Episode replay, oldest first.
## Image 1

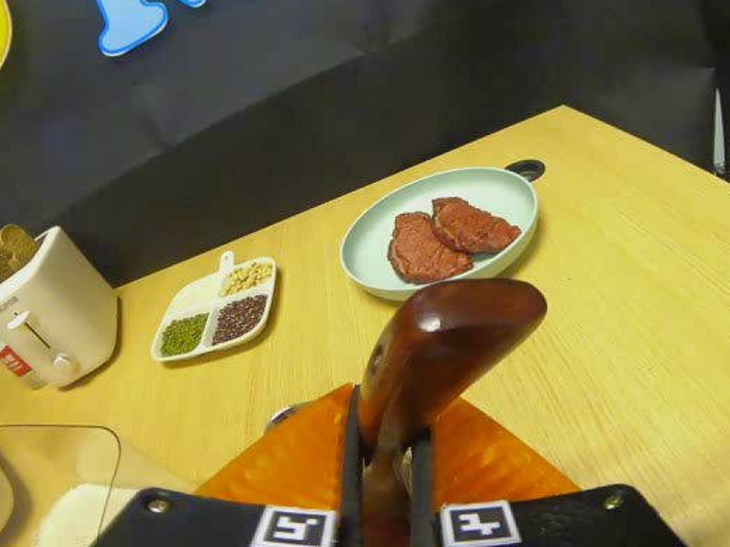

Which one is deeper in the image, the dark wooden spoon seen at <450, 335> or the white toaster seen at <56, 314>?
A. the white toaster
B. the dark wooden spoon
A
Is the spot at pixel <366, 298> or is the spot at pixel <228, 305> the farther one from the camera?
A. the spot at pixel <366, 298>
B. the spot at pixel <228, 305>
B
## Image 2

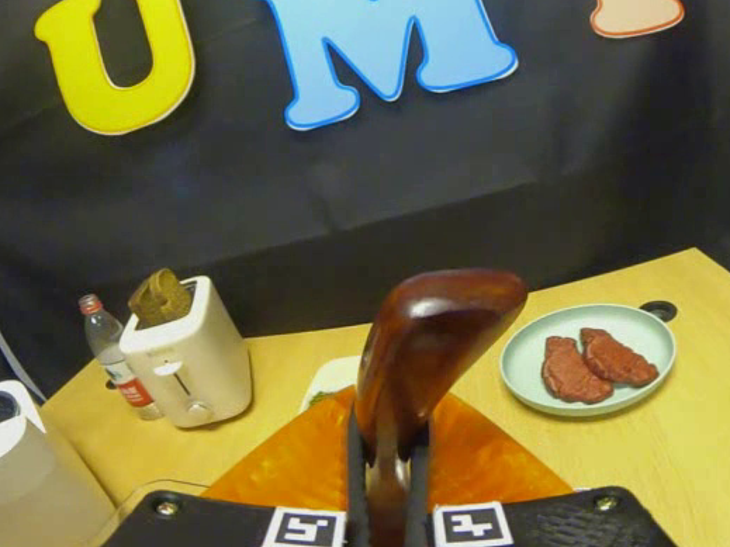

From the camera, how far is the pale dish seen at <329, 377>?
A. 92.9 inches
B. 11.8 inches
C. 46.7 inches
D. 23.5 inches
D
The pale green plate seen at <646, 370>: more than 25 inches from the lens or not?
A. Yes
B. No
B
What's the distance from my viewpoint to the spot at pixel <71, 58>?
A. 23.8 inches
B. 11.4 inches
A
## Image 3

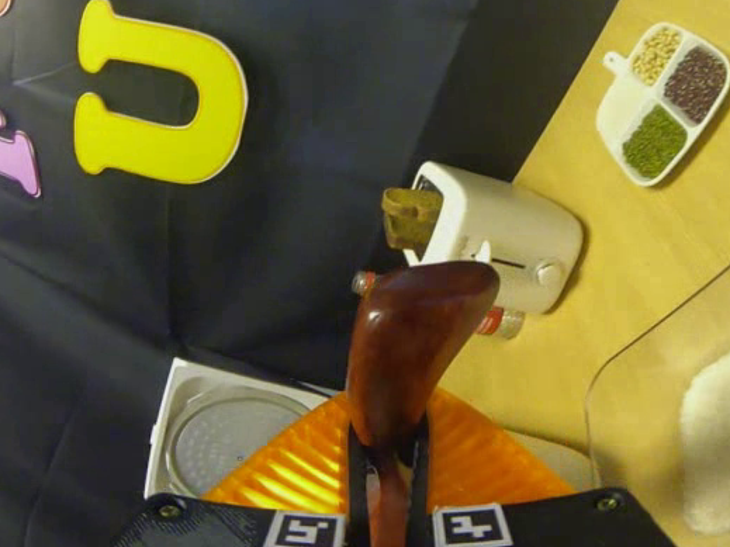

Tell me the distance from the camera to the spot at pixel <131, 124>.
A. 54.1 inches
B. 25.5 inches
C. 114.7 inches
B
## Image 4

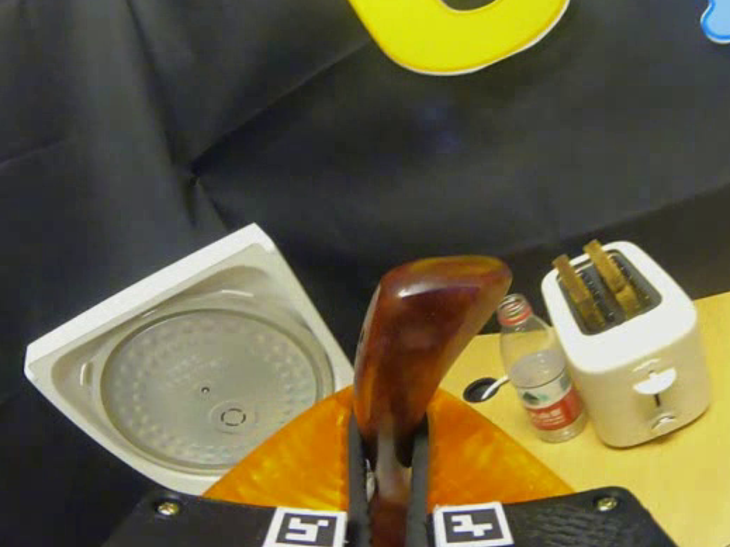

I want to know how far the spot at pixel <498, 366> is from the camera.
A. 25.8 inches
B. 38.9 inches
A
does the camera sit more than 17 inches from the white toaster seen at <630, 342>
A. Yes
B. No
B
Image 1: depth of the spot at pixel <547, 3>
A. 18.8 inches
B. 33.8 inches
A
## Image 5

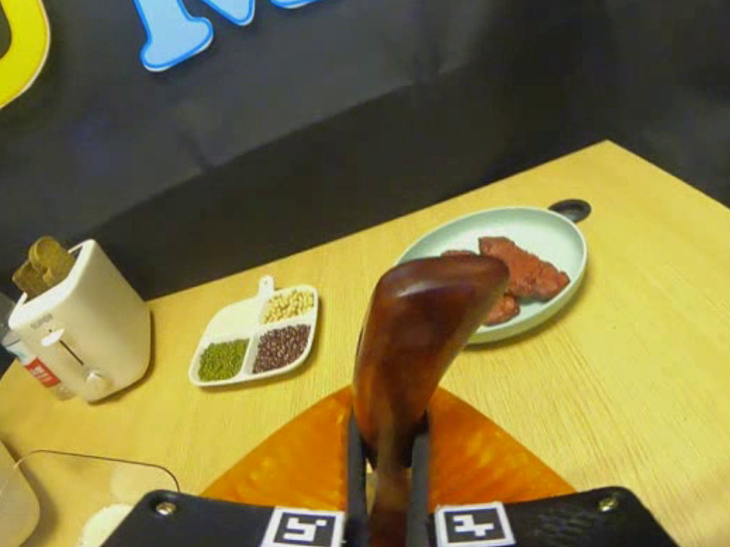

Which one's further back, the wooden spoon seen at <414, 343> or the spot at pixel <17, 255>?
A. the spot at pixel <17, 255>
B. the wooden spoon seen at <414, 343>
A
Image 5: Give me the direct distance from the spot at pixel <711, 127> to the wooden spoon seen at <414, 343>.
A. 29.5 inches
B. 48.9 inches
A
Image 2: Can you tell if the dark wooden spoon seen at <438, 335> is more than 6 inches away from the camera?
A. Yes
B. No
B
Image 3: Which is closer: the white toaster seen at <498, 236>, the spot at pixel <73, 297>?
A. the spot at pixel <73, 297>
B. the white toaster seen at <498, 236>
B
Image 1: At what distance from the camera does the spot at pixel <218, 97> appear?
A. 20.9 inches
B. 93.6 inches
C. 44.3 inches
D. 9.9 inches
A
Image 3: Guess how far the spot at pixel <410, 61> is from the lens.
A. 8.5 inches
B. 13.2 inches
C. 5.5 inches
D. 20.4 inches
D
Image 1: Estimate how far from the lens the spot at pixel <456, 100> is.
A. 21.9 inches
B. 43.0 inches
A
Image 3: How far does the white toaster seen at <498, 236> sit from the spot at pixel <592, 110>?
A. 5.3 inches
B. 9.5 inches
B
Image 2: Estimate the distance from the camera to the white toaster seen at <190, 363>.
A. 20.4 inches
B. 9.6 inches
A
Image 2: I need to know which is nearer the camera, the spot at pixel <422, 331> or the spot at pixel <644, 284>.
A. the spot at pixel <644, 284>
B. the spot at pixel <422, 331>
B
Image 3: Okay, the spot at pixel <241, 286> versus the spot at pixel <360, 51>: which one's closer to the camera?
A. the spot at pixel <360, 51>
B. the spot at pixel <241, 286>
A
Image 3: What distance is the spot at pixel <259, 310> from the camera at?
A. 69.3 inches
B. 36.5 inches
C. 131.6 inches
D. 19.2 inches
B
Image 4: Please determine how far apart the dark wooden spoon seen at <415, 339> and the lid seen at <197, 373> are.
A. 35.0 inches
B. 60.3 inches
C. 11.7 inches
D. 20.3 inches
C
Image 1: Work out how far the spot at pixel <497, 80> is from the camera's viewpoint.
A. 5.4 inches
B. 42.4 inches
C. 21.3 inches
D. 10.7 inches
C
